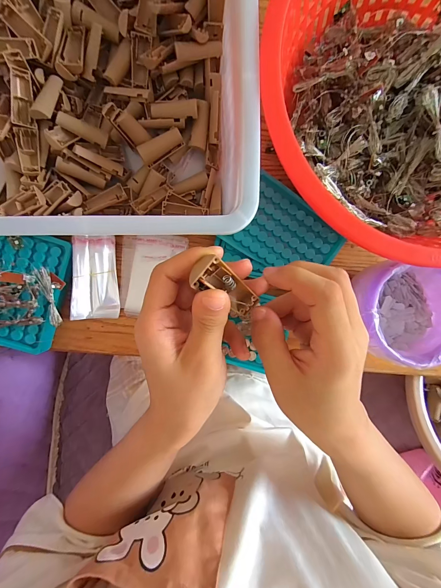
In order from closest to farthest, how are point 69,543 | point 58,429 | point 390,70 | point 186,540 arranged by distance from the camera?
point 186,540
point 69,543
point 390,70
point 58,429

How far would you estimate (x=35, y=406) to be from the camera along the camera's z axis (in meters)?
0.394

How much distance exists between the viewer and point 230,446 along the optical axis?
28.9 centimetres

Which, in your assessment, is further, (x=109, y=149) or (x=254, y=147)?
(x=109, y=149)

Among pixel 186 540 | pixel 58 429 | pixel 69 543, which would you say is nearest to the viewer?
pixel 186 540

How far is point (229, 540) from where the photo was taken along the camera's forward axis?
19.8 cm

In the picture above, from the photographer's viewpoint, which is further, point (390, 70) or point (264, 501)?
point (390, 70)

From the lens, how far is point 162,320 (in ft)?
0.519

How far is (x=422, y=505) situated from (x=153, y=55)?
0.490 meters

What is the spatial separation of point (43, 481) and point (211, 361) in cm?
44.4

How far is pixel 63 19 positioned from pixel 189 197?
20.9 cm

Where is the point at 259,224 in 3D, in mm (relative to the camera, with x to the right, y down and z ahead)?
(46, -82, 325)

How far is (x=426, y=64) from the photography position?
0.273 meters

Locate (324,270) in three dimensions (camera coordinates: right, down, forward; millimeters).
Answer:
(61, -14, 164)

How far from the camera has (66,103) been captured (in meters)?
0.287

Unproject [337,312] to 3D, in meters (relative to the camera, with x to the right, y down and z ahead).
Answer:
(0.060, 0.009, 0.143)

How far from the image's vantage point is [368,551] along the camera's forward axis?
0.696 ft

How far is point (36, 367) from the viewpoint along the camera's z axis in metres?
0.400

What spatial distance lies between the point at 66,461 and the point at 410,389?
20.81 inches

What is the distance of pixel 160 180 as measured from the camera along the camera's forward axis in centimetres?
31.3

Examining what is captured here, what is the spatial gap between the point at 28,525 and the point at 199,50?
0.481 m

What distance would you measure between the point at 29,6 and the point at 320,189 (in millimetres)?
331

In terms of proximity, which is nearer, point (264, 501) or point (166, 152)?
point (264, 501)
